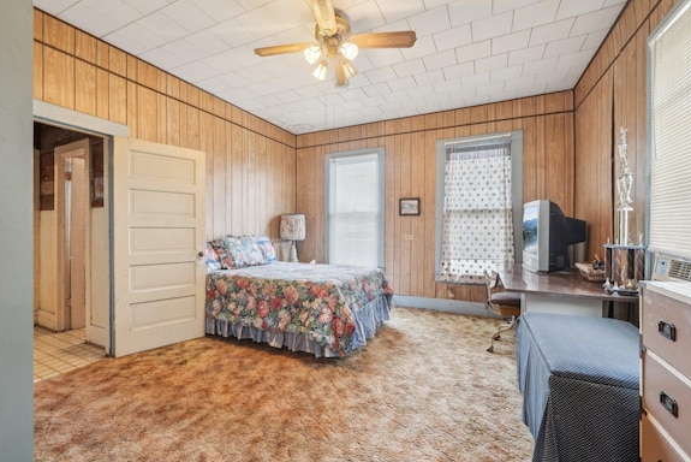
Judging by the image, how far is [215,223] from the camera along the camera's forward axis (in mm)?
4053

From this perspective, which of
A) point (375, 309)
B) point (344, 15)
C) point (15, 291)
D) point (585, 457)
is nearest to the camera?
point (15, 291)

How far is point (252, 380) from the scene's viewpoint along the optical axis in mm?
2463

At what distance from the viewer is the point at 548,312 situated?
7.23 feet

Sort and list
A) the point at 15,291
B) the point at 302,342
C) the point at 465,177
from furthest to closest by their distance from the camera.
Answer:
1. the point at 465,177
2. the point at 302,342
3. the point at 15,291

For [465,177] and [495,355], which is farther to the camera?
[465,177]

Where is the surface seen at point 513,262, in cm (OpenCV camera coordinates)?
(218, 41, 417)

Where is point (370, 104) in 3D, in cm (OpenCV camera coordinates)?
(33, -170, 425)

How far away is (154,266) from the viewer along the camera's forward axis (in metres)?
3.06

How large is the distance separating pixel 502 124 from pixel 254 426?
14.2 feet

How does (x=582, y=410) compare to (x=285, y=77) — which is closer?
(x=582, y=410)

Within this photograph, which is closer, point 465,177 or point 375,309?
point 375,309

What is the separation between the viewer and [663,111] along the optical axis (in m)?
1.89

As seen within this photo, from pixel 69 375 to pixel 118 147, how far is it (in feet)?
6.40

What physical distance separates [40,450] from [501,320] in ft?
14.3

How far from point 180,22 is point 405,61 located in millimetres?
2053

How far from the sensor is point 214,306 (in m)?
3.40

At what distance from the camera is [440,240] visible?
4552 millimetres

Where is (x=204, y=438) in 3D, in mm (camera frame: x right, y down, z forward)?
(-793, 1165, 1778)

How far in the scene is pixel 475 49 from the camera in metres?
2.99

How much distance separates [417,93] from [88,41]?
3365mm

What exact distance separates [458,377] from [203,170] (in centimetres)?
320

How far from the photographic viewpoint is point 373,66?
3.28 metres
